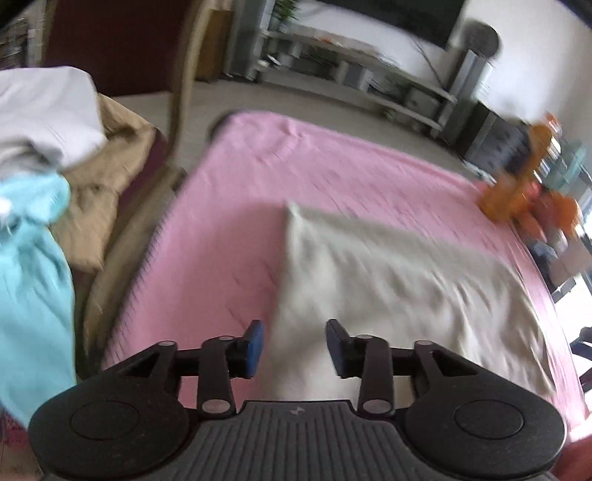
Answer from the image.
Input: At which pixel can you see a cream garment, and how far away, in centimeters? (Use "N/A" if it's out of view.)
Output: (400, 296), 27.0 centimetres
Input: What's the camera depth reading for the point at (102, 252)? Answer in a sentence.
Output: The estimated depth of the point at (102, 252) from the camera is 18.8 centimetres.
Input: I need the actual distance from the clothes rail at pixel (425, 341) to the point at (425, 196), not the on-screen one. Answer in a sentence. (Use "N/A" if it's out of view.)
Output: N/A
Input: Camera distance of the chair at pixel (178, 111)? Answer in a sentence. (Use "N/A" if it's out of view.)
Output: From where the picture was taken, the chair at pixel (178, 111) is about 33.0 centimetres away.
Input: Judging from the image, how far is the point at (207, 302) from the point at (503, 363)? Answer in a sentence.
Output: The real-world distance between the point at (207, 302) and the point at (503, 363) is approximately 33.9 centimetres.
